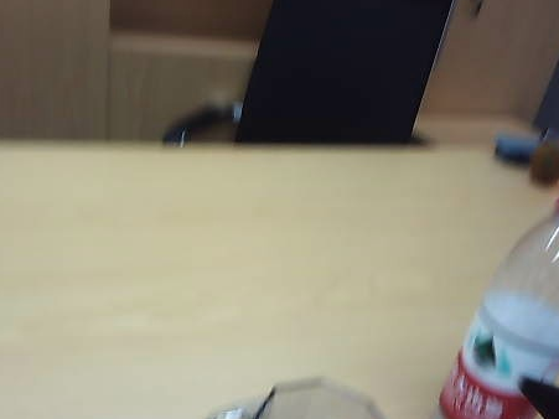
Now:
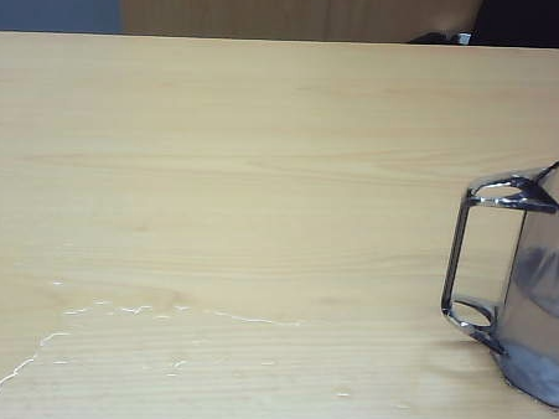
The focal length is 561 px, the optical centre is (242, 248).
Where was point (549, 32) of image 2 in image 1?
[306, 111]
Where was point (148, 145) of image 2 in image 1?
out of view
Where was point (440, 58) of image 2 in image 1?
[209, 167]
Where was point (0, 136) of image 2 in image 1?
out of view
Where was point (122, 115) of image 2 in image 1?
out of view
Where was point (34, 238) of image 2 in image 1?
out of view
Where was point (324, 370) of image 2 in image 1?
out of view
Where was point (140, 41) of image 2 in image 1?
out of view
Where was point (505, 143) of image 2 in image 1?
[262, 271]
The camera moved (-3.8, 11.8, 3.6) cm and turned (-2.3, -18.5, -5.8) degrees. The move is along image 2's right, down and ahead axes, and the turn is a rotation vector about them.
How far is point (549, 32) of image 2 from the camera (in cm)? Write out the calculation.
Same point in image 1: (306, 111)
Lens distortion: small
Without the rotation = (306, 111) rotated by (2.3, 18.5, 5.8) degrees = (522, 89)
Shift in y = 89 − 32 = 57 px
Pixels from centre = 89 − 248 = -159 px
Depth = (focal length × move down − pixels from centre × move ahead) / shift = (561 × 11.8 − (-159) × 3.6) / 57 = (6619.8 − (-572.4)) / 57 = 7192.2 / 57 = 126.2 cm
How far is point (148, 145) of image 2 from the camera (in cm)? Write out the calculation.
Same point in image 1: out of view, so can't triangulate
Depth ≈ 52.0 cm
